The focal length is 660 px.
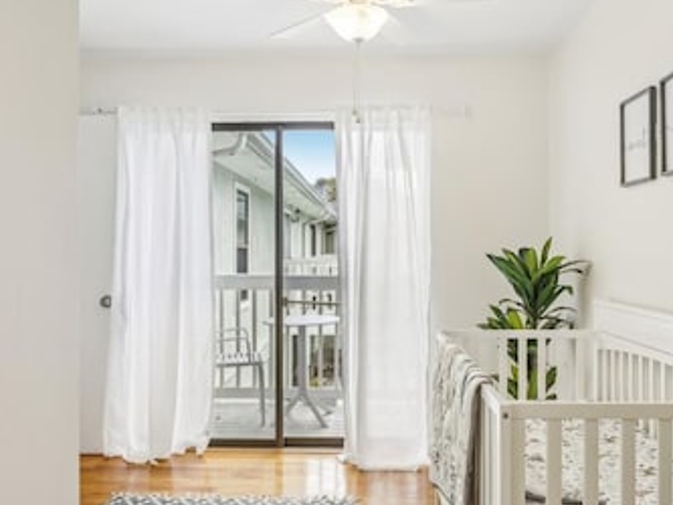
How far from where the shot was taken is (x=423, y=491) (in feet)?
10.8

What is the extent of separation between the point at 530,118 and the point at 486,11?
2.84 feet

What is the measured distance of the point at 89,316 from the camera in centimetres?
395

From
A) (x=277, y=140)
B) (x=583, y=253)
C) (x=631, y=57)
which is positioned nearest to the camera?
(x=631, y=57)

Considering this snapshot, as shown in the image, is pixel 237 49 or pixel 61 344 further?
pixel 237 49

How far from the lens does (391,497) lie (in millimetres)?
3212

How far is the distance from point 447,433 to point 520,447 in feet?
2.13

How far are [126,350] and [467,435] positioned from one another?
2473mm

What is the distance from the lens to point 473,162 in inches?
151

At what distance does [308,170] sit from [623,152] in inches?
72.5

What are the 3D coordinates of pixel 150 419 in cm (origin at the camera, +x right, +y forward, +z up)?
(-104, 373, -94)

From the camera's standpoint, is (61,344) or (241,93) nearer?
(61,344)

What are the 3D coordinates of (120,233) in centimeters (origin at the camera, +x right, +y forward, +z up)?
(-123, 380, 11)

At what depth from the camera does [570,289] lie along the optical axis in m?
3.31

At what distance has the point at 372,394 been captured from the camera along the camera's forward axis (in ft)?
12.1

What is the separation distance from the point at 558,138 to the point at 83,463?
3239 millimetres

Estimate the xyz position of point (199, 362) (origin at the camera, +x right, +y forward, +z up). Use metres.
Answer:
(-0.78, 3.78, -0.63)

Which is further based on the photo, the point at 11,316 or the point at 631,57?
the point at 631,57

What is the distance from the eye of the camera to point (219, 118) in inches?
154

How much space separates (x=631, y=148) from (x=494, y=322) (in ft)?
3.43

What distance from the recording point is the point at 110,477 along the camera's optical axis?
352 centimetres

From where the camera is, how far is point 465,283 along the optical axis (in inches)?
151

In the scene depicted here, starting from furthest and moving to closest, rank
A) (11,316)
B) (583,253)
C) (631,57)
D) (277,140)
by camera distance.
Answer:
(277,140) → (583,253) → (631,57) → (11,316)
